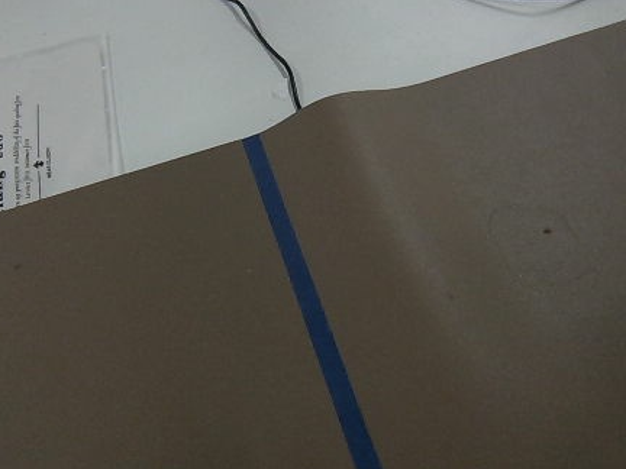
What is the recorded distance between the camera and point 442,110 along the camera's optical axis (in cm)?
37.3

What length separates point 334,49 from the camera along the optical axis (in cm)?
56.1

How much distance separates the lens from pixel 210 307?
0.32m

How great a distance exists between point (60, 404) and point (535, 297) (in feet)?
0.72

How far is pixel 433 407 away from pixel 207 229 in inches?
5.65

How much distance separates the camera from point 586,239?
0.32 meters

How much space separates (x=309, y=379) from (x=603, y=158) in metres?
0.19

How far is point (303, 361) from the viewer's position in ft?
0.99

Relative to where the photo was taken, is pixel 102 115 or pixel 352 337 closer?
pixel 352 337

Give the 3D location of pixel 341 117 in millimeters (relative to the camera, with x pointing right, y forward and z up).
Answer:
(16, 371, 64)

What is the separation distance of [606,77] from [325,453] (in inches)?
10.14

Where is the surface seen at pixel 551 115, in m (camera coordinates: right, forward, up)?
(0.129, 0.364, 0.065)

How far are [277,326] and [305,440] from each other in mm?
55

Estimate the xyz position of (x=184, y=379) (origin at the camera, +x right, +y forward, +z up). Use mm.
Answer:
(-58, 304, -65)

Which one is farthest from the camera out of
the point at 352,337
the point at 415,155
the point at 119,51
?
the point at 119,51

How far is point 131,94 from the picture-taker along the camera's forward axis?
554mm

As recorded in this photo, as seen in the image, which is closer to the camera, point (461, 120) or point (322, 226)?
point (322, 226)

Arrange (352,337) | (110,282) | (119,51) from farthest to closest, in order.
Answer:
(119,51) → (110,282) → (352,337)

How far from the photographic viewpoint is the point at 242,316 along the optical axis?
1.043 feet

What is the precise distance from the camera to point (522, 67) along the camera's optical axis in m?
0.38

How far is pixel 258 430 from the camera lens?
0.29 metres

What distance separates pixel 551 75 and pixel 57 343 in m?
0.30

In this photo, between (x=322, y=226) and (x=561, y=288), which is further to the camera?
(x=322, y=226)
